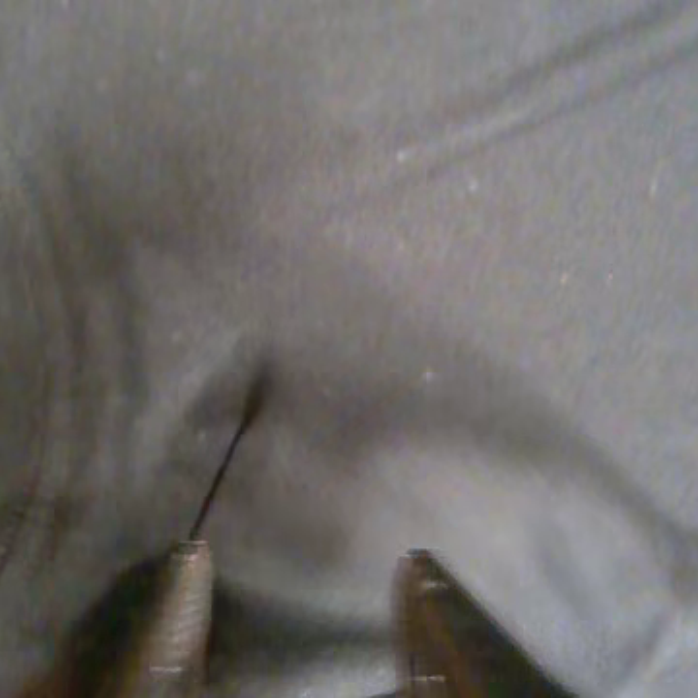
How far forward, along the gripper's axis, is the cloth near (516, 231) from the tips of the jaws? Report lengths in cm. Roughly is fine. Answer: Estimated 11 centimetres.
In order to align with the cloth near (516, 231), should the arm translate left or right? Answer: Right.
